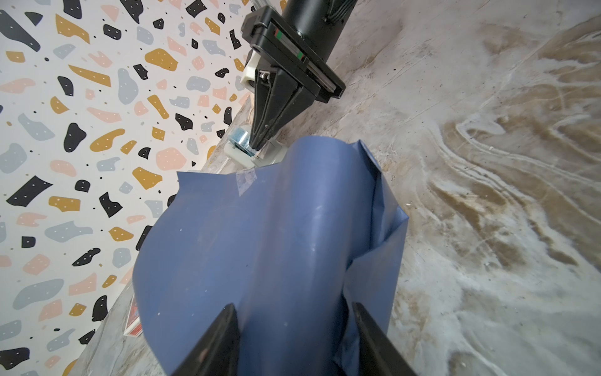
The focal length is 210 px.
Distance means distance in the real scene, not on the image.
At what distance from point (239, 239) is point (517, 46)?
257 millimetres

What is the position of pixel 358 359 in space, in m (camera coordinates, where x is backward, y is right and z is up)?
(-0.078, 0.023, -0.056)

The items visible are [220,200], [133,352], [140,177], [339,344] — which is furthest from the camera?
[140,177]

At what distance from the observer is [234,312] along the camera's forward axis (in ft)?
0.301

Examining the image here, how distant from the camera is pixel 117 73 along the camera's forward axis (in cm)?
42.9

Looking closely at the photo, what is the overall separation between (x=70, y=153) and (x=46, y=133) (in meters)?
0.040

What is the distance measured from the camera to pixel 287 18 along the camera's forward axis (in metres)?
0.189

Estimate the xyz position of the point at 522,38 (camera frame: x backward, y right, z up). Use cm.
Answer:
(-17.0, 18.2, 12.1)

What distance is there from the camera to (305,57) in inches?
7.29

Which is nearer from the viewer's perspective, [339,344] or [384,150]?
[339,344]

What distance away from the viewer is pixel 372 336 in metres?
0.072

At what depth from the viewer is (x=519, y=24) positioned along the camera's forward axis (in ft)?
0.585

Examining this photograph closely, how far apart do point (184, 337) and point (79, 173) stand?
0.466 m

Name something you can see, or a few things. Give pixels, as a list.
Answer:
- paper [260, 243]

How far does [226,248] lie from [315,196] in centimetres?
7.8

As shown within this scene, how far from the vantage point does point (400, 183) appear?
17.0 centimetres

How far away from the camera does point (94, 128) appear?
0.411 metres

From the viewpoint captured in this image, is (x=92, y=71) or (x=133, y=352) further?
(x=92, y=71)
